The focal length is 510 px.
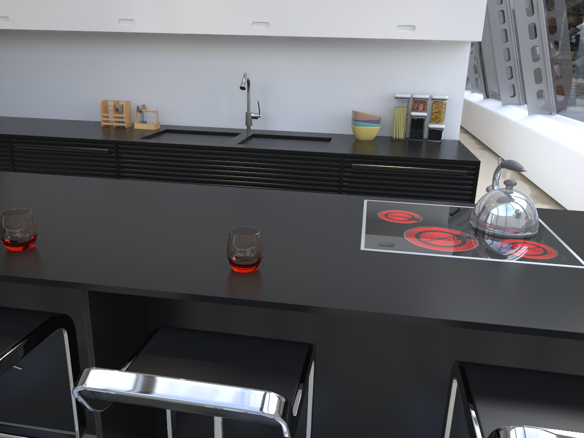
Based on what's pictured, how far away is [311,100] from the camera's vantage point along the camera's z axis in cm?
375

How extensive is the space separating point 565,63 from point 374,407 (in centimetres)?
602

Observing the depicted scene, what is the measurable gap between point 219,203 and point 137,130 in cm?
197

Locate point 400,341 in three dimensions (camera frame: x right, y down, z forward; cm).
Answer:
(32, 36, 151)

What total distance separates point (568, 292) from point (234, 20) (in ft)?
9.08

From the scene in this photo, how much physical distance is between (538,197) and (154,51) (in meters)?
4.27

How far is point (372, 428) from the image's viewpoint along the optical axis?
1612mm

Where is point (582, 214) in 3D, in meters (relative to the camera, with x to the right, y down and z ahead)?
(1.11, -0.02, 1.92)

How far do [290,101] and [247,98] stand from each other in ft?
1.16

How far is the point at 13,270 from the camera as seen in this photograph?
1292 millimetres

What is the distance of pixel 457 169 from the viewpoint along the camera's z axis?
115 inches

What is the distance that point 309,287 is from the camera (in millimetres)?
1245

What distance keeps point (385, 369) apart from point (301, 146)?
201 cm

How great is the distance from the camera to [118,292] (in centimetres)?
122

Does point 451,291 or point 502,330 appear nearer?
point 502,330

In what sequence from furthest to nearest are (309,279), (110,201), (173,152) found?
(173,152) > (110,201) > (309,279)

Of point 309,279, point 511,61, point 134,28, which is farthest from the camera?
point 511,61

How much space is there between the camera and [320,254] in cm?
146

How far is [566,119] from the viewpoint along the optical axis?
6.43 m

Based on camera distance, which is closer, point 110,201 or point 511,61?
point 110,201

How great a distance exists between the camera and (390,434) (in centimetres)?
161

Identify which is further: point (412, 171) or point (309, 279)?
point (412, 171)

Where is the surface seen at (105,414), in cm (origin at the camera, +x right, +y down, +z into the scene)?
(-51, 53, 138)
